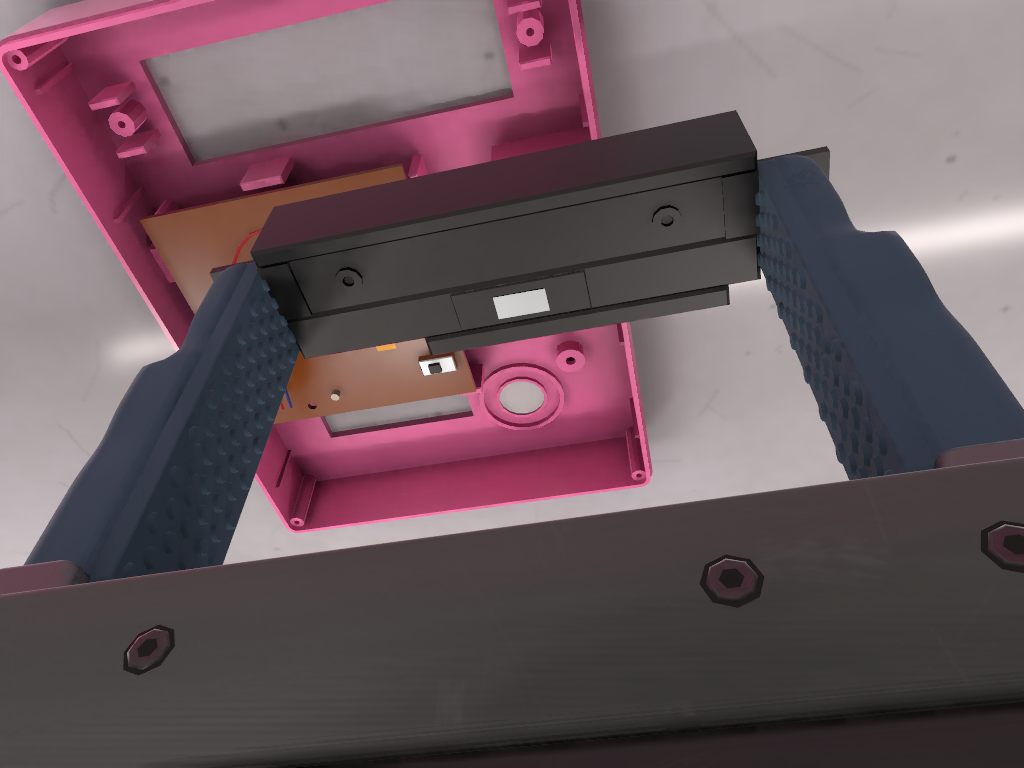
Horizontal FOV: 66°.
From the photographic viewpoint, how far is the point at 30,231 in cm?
24.4

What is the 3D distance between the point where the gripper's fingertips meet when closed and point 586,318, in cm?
1.9

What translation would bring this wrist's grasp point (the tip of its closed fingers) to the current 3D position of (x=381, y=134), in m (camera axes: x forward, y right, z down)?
(0.067, -0.036, -0.045)

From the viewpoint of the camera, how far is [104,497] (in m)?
0.107

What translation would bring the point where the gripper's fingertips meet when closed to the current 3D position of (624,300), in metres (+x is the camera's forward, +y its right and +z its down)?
(-0.001, 0.022, 0.008)

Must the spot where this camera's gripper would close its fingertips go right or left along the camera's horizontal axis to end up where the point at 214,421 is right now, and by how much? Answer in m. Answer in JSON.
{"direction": "left", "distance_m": 0.046}

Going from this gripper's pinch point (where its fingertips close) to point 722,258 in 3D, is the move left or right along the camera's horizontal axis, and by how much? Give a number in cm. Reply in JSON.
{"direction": "right", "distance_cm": 3.9}

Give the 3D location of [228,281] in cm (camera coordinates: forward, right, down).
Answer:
(14.8, -5.3, -1.9)

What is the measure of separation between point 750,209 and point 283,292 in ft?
0.288

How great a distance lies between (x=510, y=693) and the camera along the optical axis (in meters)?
0.059

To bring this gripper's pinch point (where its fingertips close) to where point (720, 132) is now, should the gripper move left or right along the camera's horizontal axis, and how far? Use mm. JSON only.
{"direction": "right", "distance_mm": 38}

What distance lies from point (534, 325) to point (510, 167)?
3.0 centimetres

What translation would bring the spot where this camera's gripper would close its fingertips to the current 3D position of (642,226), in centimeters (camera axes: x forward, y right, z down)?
(-1.0, 2.4, -0.4)

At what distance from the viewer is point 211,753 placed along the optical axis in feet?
0.200

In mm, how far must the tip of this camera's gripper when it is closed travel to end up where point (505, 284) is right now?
6

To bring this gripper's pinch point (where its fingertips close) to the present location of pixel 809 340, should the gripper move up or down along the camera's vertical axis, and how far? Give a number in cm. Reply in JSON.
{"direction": "down", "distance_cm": 1.8}

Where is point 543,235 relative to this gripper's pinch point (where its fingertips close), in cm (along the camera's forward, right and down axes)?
(-0.9, 0.6, -0.3)

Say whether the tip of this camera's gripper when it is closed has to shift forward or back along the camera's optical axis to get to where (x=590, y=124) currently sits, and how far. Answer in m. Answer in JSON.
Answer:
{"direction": "forward", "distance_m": 0.039}

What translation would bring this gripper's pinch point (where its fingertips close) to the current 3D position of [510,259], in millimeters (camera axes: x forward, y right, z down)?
(-5, 0, 1)

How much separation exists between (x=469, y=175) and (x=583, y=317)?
3.5cm
